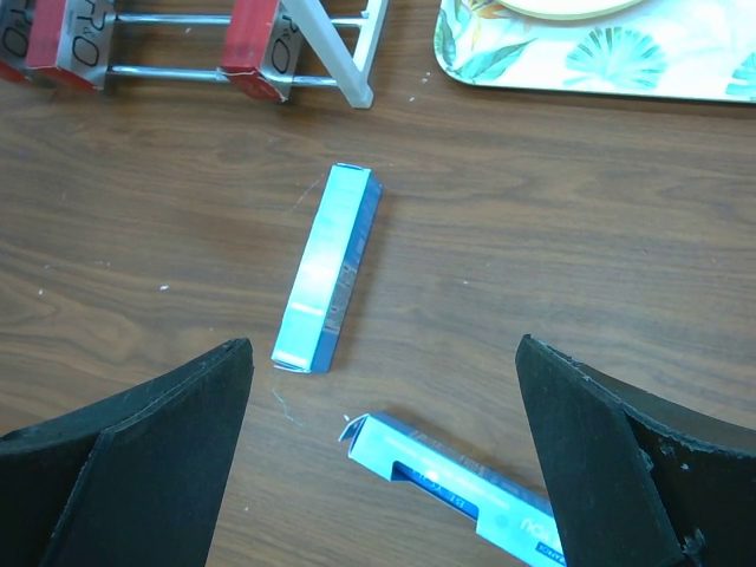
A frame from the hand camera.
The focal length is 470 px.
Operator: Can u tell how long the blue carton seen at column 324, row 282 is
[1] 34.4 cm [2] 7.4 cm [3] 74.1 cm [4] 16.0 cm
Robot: [4] 16.0 cm
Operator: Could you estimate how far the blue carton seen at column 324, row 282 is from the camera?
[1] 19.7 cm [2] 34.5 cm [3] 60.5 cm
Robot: [2] 34.5 cm
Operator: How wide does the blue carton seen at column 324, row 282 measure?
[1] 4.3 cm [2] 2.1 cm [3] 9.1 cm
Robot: [1] 4.3 cm
